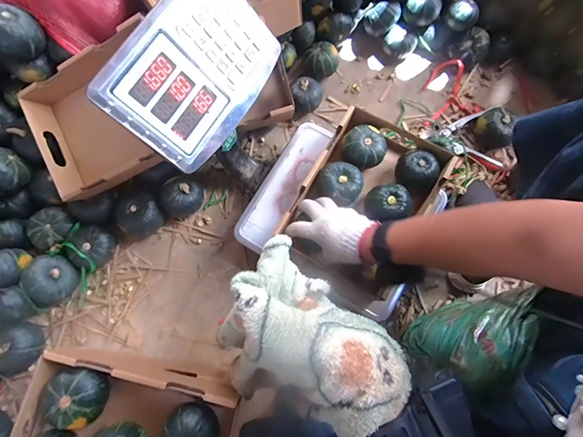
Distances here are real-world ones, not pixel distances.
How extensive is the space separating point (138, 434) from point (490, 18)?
1082 millimetres

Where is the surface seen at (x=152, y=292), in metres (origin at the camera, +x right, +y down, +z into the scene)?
(-0.301, 0.159, 0.693)

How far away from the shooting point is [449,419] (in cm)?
26.8

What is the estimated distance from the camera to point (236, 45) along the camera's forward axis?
1.480 ft

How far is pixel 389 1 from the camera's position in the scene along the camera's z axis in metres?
0.744

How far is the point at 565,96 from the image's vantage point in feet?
2.729

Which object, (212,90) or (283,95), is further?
(283,95)

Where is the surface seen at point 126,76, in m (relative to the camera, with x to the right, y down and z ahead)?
(-0.196, -0.168, 0.381)

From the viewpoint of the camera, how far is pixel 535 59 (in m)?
0.815

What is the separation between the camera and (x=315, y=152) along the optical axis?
68.1 centimetres

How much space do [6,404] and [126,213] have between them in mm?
440

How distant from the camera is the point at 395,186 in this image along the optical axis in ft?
1.968

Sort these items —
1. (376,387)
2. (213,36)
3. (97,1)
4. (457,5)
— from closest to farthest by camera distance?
(376,387), (213,36), (97,1), (457,5)

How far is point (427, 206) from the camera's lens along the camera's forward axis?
0.583 metres

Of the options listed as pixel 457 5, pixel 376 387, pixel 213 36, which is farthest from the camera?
pixel 457 5

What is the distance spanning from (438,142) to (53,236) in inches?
33.04

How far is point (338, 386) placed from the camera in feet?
0.857

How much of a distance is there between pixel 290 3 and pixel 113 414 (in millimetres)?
729

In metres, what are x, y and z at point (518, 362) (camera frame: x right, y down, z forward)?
(0.311, 0.198, 0.465)

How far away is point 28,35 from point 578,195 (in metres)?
0.885

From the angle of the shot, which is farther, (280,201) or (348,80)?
(348,80)

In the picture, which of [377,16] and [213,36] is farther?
[377,16]

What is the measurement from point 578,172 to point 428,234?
6.93 inches
